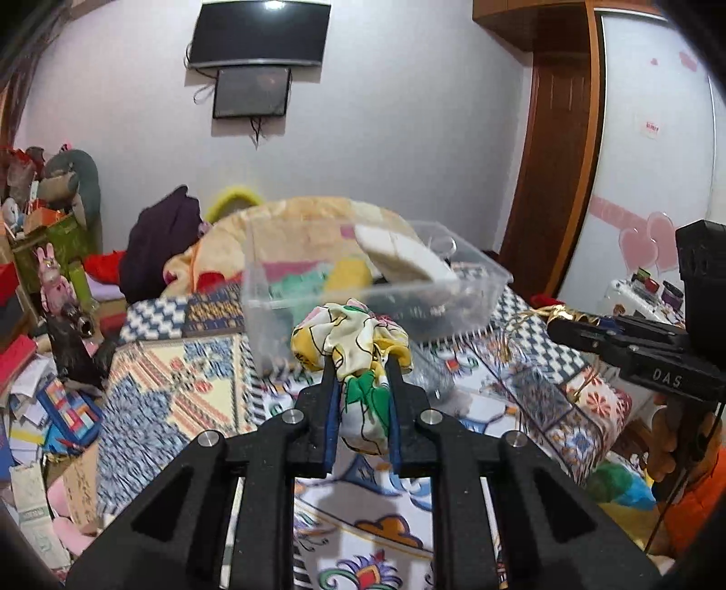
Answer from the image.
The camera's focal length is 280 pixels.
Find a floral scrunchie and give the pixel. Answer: (x=352, y=336)
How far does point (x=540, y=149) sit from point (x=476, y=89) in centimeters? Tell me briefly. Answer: Estimated: 70.1cm.
